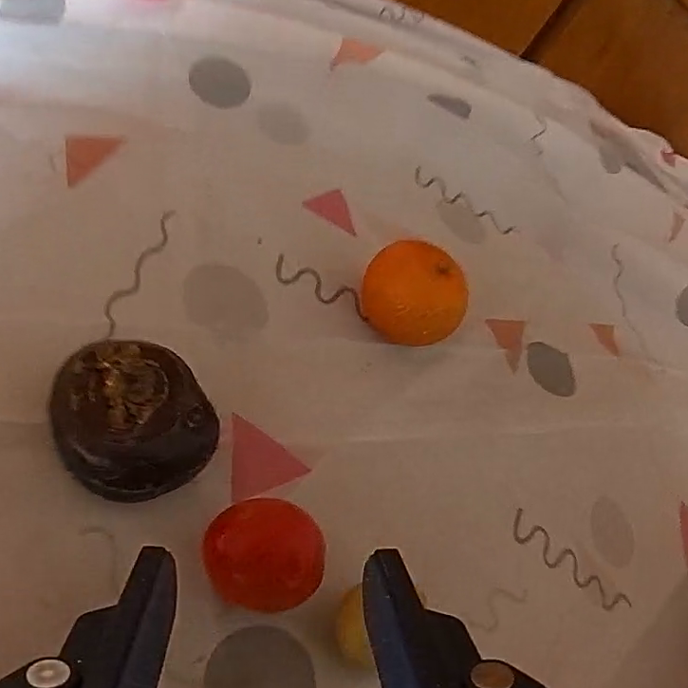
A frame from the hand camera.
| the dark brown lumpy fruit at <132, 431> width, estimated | 3.9 centimeters. |
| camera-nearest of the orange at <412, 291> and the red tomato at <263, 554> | The red tomato. |
